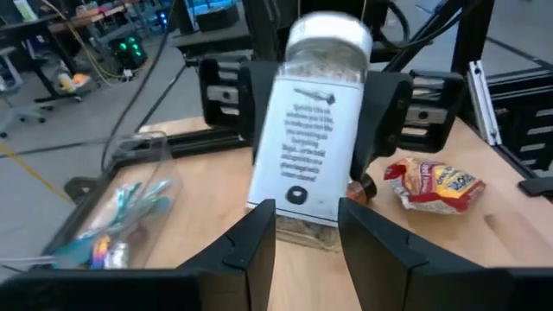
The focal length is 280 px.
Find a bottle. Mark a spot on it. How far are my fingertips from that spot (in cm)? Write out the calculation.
Where the fingertips would meet: pixel (304, 207), depth ≈ 11.0 cm
Bottle: pixel (304, 156), depth ≈ 11.9 cm
Ahead = object depth - fingertip depth = 11.9 - 11.0 = 0.9 cm
Right of the fingertips ≈ 0.1 cm
Down from the fingertips ≈ -2.0 cm
Total distance = √(ahead² + right² + down²) = √(0.9² + 0.1² + (-2.0)²) = 2.2 cm
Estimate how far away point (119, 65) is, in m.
4.035
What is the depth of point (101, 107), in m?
3.252
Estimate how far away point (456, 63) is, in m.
0.503
